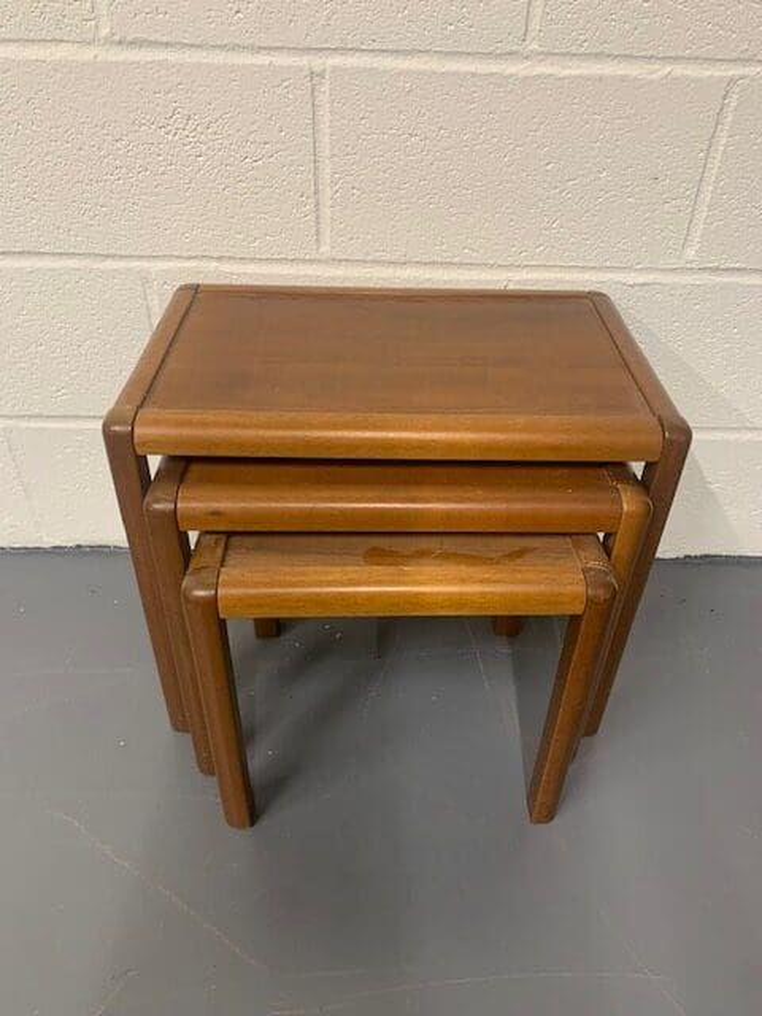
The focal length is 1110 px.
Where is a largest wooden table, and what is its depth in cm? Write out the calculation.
Location: (389, 396)
Edges: (108, 415), (661, 391)
Span in the image = √((661 − 108)² + (415 − 391)²) = 554 px
Actual span ≈ 46.5 cm
Distance = focal length × actual span / span in the image = 1110 × 46.5 / 554 = 93.2 cm
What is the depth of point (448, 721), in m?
1.174
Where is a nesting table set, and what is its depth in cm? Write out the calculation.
Location: (389, 481)
Edges: (118, 496), (680, 472)
Span in the image = √((680 − 118)² + (496 − 472)²) = 563 px
Actual span ≈ 45.5 cm
Distance = focal length × actual span / span in the image = 1110 × 45.5 / 563 = 89.7 cm
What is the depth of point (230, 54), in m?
1.023
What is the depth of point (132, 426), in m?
0.870
